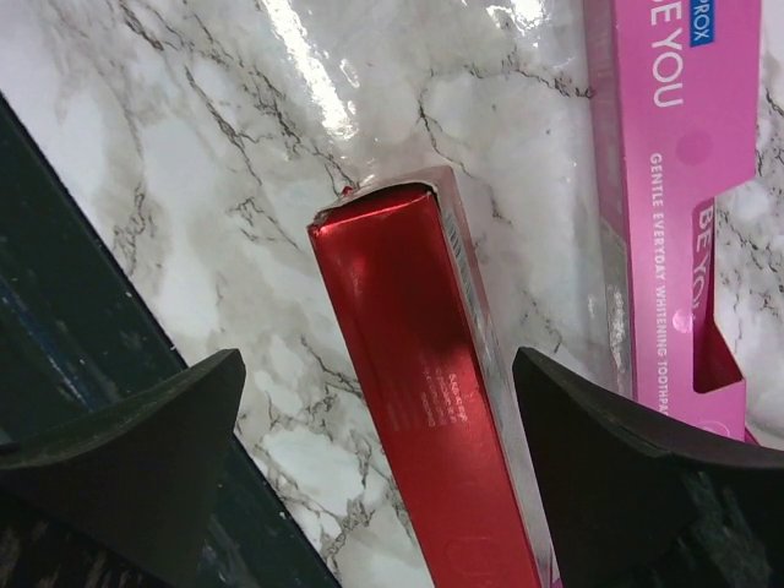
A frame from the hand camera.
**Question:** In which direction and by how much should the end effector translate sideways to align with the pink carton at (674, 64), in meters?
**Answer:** 0.075 m to the right, more or less.

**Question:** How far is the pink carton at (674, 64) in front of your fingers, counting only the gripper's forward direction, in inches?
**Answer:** It's 1.5 in.

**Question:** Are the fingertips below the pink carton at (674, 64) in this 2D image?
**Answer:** Yes.

